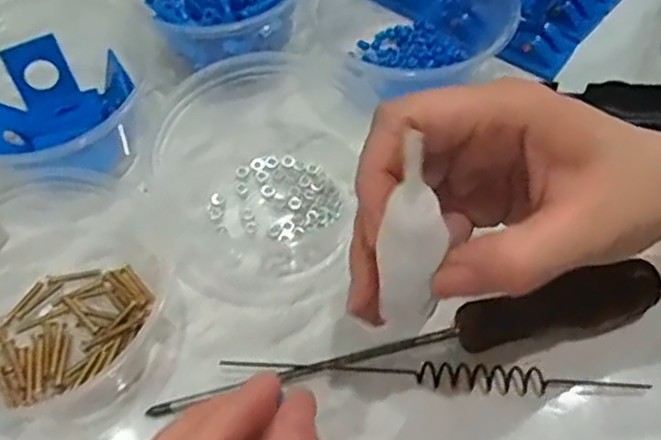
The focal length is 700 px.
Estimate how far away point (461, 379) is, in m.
0.32
